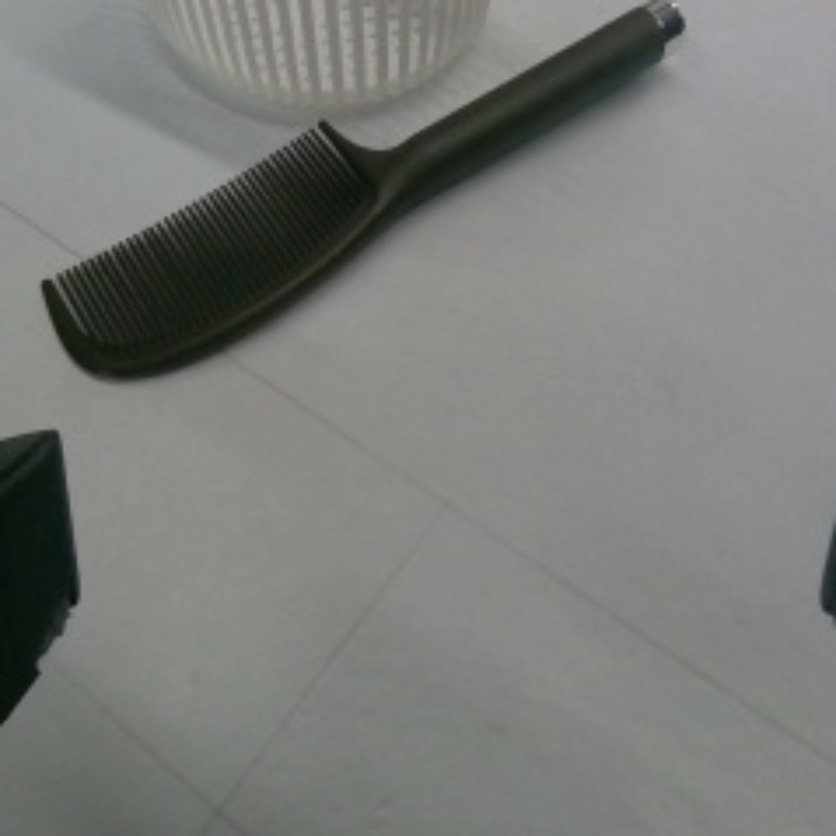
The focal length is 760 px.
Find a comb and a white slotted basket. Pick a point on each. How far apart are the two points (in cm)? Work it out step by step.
Comb: at (152, 306), depth: about 22.7 cm
White slotted basket: at (309, 54), depth: about 23.2 cm
Difference in the image plane: about 9.1 cm
Depth difference = 23.2 - 22.7 = 0.5 cm
Total distance = sqrt(difference in the image plane^2 + depth difference^2) = sqrt(9.1^2 + 0.5^2) = 9.1 cm
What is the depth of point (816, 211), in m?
0.233
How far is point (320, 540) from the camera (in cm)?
20.1
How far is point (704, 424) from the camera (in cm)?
20.8
